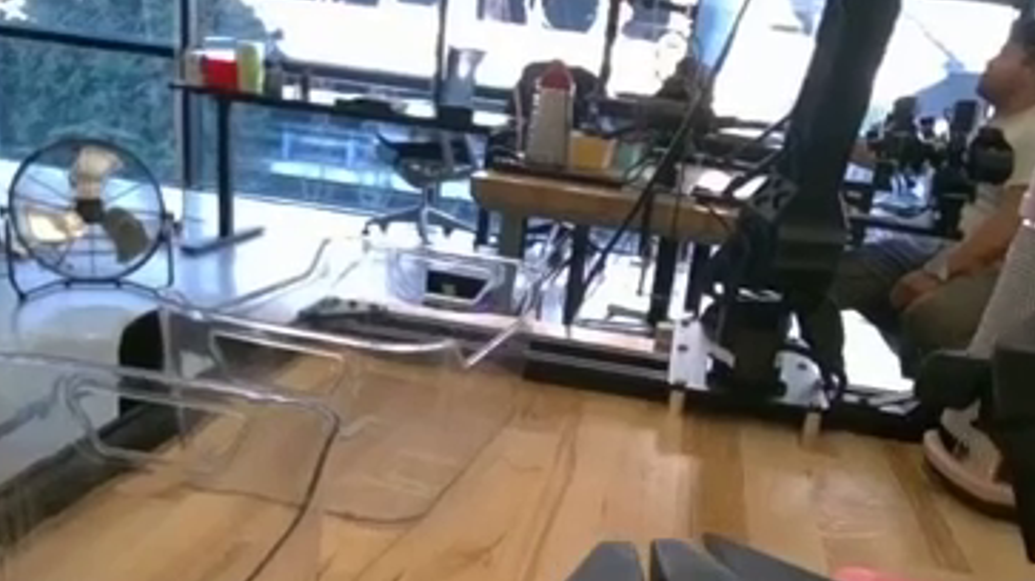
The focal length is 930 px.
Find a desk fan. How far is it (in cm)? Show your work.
Location: (84, 200)
Opposite edges: (6, 223), (165, 207)
Size in pixels = √((165 - 6)² + (223 - 207)²) = 160 px
True size ≈ 66.2 cm
Distance = focal length · true size / size in pixels = 930 · 66.2 / 160 = 384.8 cm
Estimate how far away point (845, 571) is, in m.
0.52
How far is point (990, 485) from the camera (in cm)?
61.4
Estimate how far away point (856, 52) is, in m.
0.62
